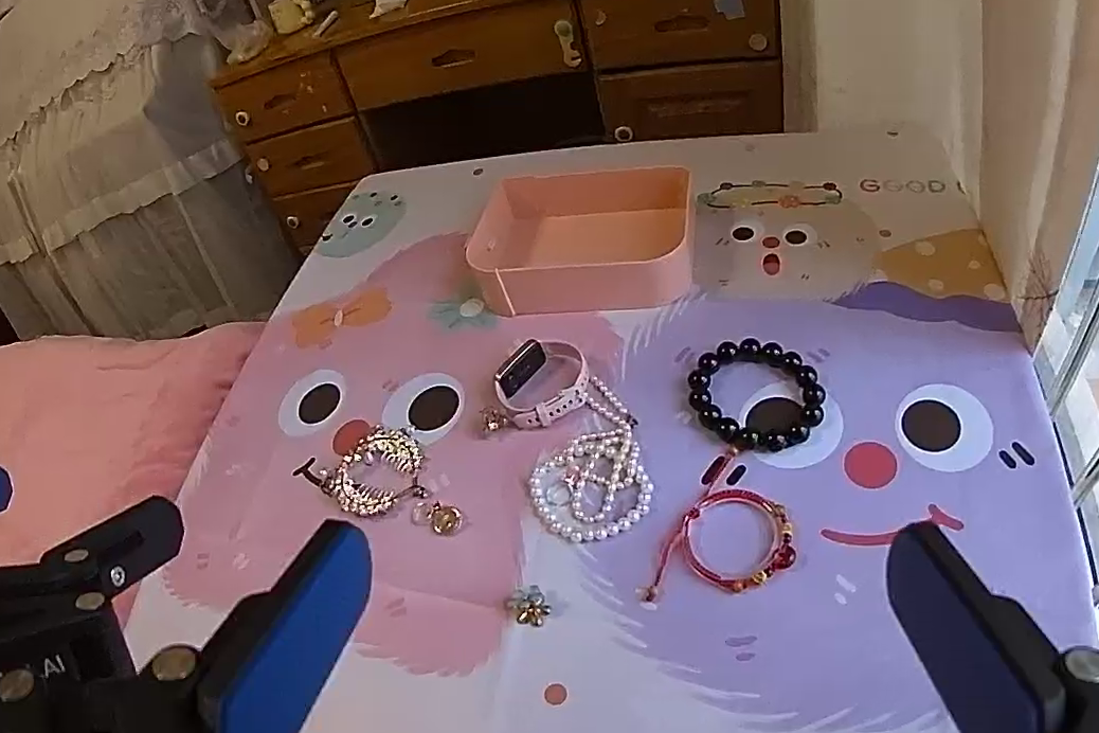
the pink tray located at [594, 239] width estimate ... 189 millimeters.
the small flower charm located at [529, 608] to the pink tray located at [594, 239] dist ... 327 millimeters.
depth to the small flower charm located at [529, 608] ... 346 millimeters.
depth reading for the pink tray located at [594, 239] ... 564 millimeters.
